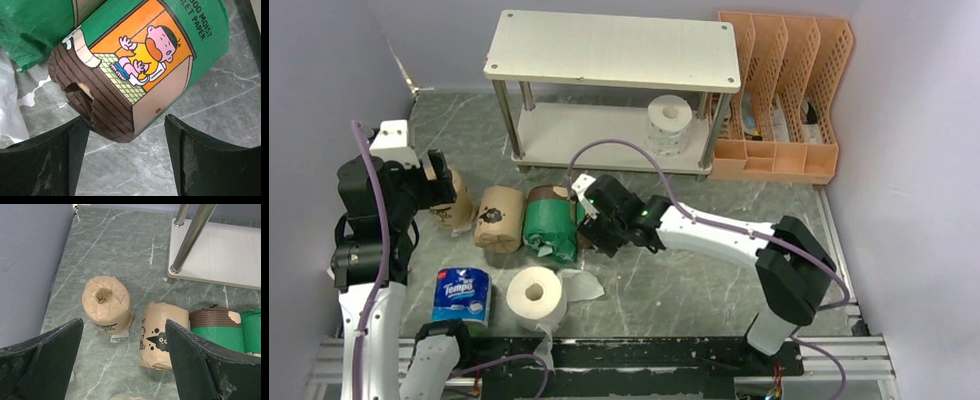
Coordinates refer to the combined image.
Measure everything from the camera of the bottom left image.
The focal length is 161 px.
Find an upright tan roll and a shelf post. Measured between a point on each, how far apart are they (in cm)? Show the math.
Upright tan roll: at (106, 304), depth ≈ 32.5 cm
Shelf post: at (192, 237), depth ≈ 29.9 cm
Difference across the image ≈ 20.7 cm
Depth difference = 32.5 - 29.9 = 2.6 cm
Total distance = sqrt(difference across the image^2 + depth difference^2) = sqrt(20.7^2 + 2.6^2) = 20.9 cm
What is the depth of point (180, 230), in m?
0.460
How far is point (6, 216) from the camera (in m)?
0.314
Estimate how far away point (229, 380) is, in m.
0.061
